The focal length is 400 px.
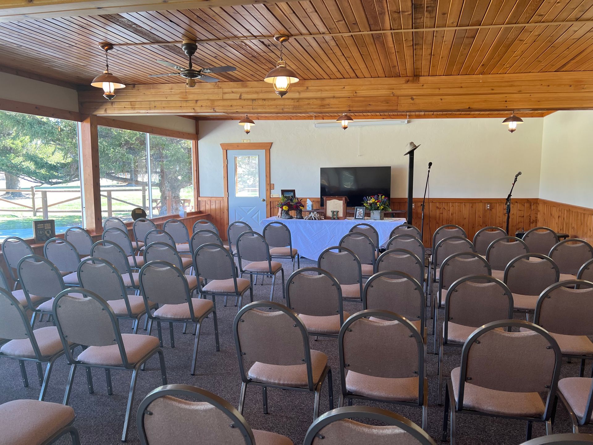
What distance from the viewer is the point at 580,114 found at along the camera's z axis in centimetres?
711

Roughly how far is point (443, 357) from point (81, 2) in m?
3.92

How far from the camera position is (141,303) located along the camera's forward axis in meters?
3.56

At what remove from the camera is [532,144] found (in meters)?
9.23

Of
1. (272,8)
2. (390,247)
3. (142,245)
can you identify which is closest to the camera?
(272,8)

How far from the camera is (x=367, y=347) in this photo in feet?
6.71

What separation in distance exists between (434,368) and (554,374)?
1.57 m

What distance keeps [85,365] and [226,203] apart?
829 centimetres

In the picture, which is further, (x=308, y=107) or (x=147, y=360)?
(x=308, y=107)

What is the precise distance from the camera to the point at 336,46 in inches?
190

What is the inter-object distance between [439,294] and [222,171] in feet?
26.1

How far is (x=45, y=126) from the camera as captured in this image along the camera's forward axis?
659 centimetres

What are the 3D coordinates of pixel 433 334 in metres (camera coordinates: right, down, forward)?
(1.34, 1.09, 3.92)

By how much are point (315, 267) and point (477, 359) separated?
1306 mm

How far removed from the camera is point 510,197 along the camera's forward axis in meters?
9.36

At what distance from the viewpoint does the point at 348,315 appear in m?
3.37

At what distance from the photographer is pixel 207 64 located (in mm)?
5867

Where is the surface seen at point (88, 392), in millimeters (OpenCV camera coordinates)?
(-1528, 1243, 2947)

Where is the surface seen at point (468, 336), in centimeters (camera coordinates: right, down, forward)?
(121, 80, 284)

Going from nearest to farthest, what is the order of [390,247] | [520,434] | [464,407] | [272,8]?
1. [464,407]
2. [520,434]
3. [272,8]
4. [390,247]

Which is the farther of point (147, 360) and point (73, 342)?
point (147, 360)

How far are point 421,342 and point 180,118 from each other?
9.27m

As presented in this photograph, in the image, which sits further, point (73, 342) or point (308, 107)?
point (308, 107)
